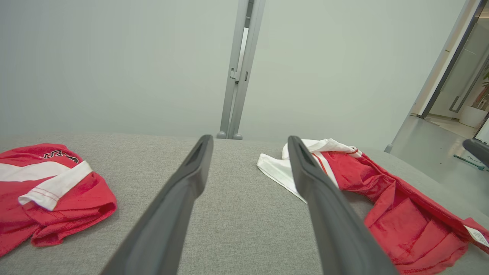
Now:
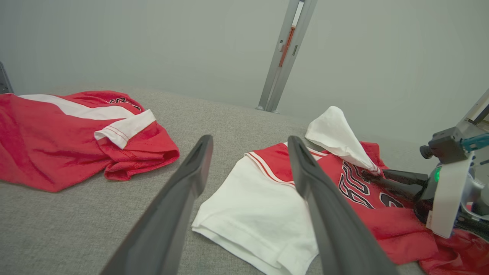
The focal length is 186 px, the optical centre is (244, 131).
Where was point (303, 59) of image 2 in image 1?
[254, 83]
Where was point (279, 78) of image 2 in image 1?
[236, 103]
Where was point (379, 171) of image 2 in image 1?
hidden
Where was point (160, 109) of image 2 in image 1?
[103, 155]
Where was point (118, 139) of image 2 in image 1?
[46, 201]
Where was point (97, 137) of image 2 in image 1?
[22, 202]
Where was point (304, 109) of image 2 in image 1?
[264, 128]
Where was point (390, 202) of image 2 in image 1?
hidden
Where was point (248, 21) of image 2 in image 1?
[197, 54]
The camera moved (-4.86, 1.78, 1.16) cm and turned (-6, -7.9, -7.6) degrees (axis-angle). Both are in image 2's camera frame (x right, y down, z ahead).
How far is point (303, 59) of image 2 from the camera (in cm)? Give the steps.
In image 1: (254, 83)
Lens distortion: small
Without the rotation = (254, 83) rotated by (6, 7.9, 7.6) degrees = (289, 64)
Shift in x = 289 − 303 = -14 px
Pixels from centre = 289 − 244 = 45 px
Depth = (focal length × move right − pixels from centre × move ahead) / shift = (186 × (-4.86) − 45 × 1.16) / (-14) = (-903.96 − 52.2) / (-14) = -956.16 / (-14) = 68.3 cm
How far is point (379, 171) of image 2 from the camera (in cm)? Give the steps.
In image 1: hidden, so can't triangulate
Depth ≈ 28.1 cm
